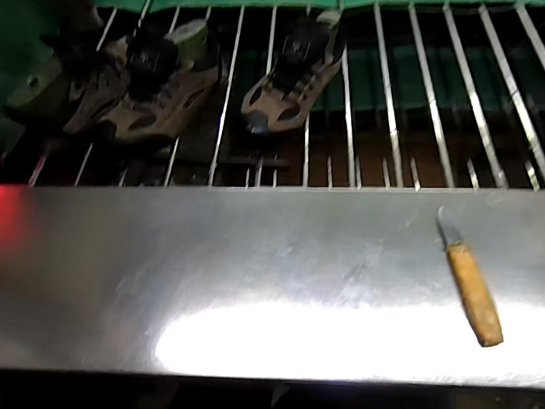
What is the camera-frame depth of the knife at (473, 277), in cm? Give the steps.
Edge pixels: (443, 205), (493, 345)
Physical size across the line of sight ≈ 17.0 cm
Size in pixels = √((493 − 443)² + (345 − 205)²) = 149 px
Focal length ≈ 360 px
Depth = focal length × physical size / size in pixels = 360 × 17.0 / 149 = 41.1 cm
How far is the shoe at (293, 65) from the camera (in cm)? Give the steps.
Edge pixels: (337, 10), (256, 135)
Physical size across the line of sight ≈ 22.7 cm
Size in pixels = √((337 − 256)² + (135 − 10)²) = 149 px
Depth = focal length × physical size / size in pixels = 360 × 22.7 / 149 = 54.8 cm
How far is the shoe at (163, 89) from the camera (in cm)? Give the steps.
Edge pixels: (206, 20), (107, 141)
Physical size across the line of sight ≈ 23.8 cm
Size in pixels = √((206 − 107)² + (141 − 20)²) = 156 px
Depth = focal length × physical size / size in pixels = 360 × 23.8 / 156 = 54.9 cm
